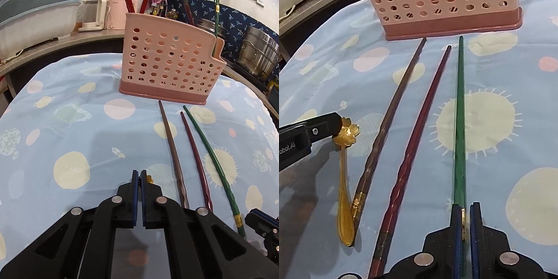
1. Compare the depth of the point at (539, 49) and the point at (513, 28). Which is farther?
point at (513, 28)
2. Depth to the point at (347, 129), please. Use inches.
8.5
3. Which has the larger depth value, the point at (288, 63) or the point at (318, 195)?
point at (288, 63)
4. how far is the point at (513, 28) from the point at (288, 63) in real life
Use inches.
16.8
5. Depth of the point at (528, 120) from the viewer? Use inches.
6.4
6. distance camera the point at (481, 151)
Use inches.
6.4
7. Distance between the point at (481, 151) and the point at (318, 195) please
Use inches.
5.5
8. Please compute the straight-line distance between the point at (347, 129) and the point at (528, 120). Use inches.
6.1
